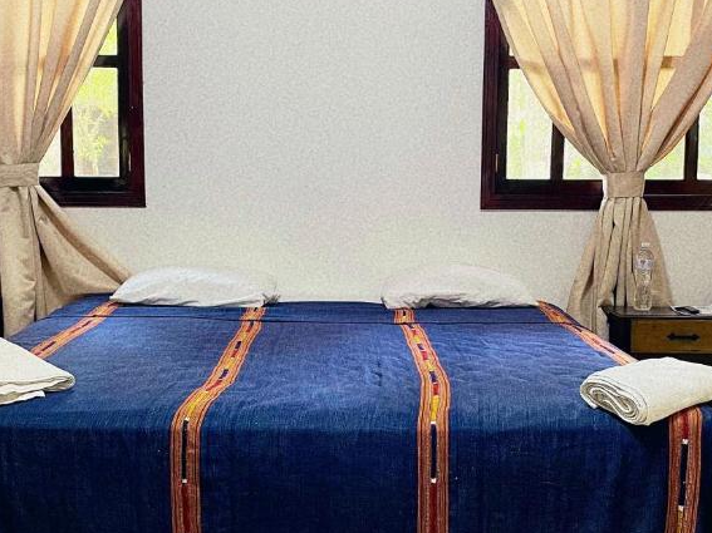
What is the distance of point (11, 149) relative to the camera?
4.17 metres

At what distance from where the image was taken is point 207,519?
2.28m

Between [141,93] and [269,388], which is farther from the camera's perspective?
[141,93]

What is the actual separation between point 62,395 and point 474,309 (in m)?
1.89

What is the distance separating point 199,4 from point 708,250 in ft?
7.87

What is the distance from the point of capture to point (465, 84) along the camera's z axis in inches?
169

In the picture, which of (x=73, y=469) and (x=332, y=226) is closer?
(x=73, y=469)

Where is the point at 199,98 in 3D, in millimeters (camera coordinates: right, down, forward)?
(-665, -712, 4267)

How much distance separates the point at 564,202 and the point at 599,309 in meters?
0.48

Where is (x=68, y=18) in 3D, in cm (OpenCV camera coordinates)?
(-118, -102, 412)

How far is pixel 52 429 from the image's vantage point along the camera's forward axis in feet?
7.46

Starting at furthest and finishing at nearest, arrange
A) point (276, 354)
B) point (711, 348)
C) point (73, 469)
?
point (711, 348)
point (276, 354)
point (73, 469)

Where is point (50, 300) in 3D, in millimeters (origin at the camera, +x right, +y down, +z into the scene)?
(-1315, 146, 4322)

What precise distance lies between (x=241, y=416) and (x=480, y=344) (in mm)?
1048

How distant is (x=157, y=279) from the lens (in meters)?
3.99

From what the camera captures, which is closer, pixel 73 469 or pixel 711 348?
pixel 73 469

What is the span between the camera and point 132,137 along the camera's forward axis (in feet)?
14.0

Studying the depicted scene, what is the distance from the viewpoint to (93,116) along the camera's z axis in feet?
14.2

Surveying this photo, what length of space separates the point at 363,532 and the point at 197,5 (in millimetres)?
2680

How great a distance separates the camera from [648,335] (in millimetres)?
3966

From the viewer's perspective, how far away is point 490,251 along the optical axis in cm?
437

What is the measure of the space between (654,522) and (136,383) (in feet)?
4.23

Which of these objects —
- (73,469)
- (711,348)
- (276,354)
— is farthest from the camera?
(711,348)
